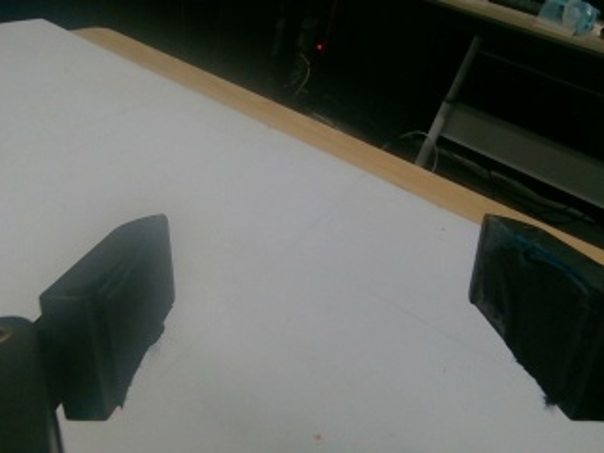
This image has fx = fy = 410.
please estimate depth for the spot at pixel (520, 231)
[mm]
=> 86 mm.
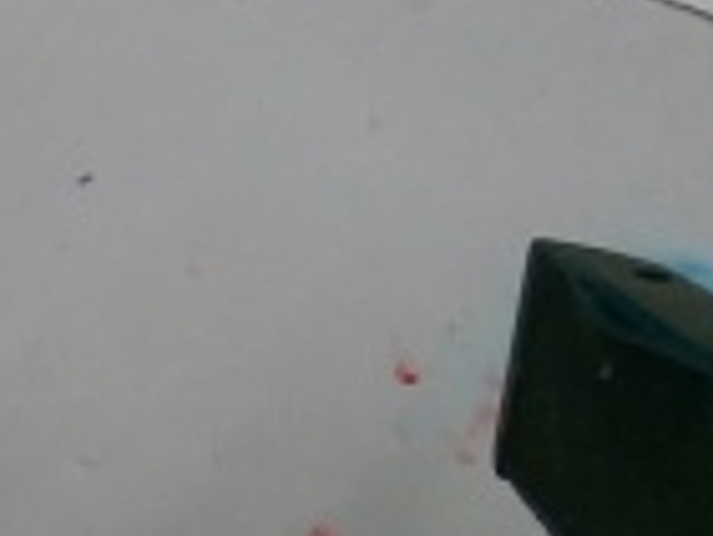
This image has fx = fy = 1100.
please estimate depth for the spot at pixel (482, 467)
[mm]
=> 160 mm.
